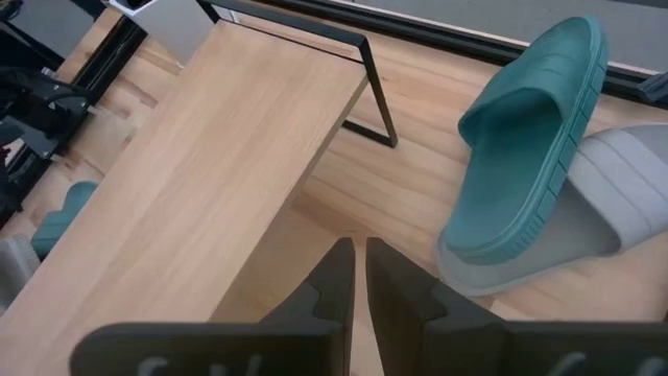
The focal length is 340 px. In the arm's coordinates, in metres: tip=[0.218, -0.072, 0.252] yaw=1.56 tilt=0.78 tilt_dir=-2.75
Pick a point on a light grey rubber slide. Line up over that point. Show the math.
Light grey rubber slide: pixel (611, 209)
Where the gripper would land: (418, 280)
Error right in the picture ~ 0.141 m
Error up in the picture ~ 0.055 m
Picture right, in the arm's axes = (cos(yaw), sin(yaw)) = (cos(1.56), sin(1.56)) = (0.011, 1.000)
Picture up, in the arm's axes = (-sin(yaw), cos(yaw)) = (-1.000, 0.011)
Move = error right * picture right + error up * picture up = 0.141 * (0.011, 1.000) + 0.055 * (-1.000, 0.011) = (-0.053, 0.142) m
New position = tip + move = (0.218, -0.072) + (-0.053, 0.142) = (0.165, 0.070) m
Length of the move = sqrt((-0.053)**2 + 0.142**2) = 0.152 m
Lined up before the move (within 0.02 m)? 0.152 >= 0.02, so no
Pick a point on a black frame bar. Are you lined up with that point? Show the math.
Black frame bar: pixel (332, 32)
Where the gripper would land: (418, 280)
Error right in the picture ~ -0.044 m
Error up in the picture ~ 0.186 m
Picture right, in the arm's axes = (cos(yaw), sin(yaw)) = (cos(1.56), sin(1.56)) = (0.011, 1.000)
Picture up, in the arm's axes = (-sin(yaw), cos(yaw)) = (-1.000, 0.011)
Move = error right * picture right + error up * picture up = -0.044 * (0.011, 1.000) + 0.186 * (-1.000, 0.011) = (-0.186, -0.042) m
New position = tip + move = (0.218, -0.072) + (-0.186, -0.042) = (0.032, -0.114) m
Length of the move = sqrt((-0.186)**2 + (-0.042)**2) = 0.191 m
Lined up (within 0.02 m)? 0.191 >= 0.02, so no
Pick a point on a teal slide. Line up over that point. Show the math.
Teal slide: pixel (523, 123)
Where the gripper would land: (418, 280)
Error right in the picture ~ 0.096 m
Error up in the picture ~ 0.144 m
Picture right, in the arm's axes = (cos(yaw), sin(yaw)) = (cos(1.56), sin(1.56)) = (0.011, 1.000)
Picture up, in the arm's axes = (-sin(yaw), cos(yaw)) = (-1.000, 0.011)
Move = error right * picture right + error up * picture up = 0.096 * (0.011, 1.000) + 0.144 * (-1.000, 0.011) = (-0.143, 0.098) m
New position = tip + move = (0.218, -0.072) + (-0.143, 0.098) = (0.075, 0.026) m
Length of the move = sqrt((-0.143)**2 + 0.098**2) = 0.173 m
Lined up before the move (within 0.02 m)? 0.173 >= 0.02, so no
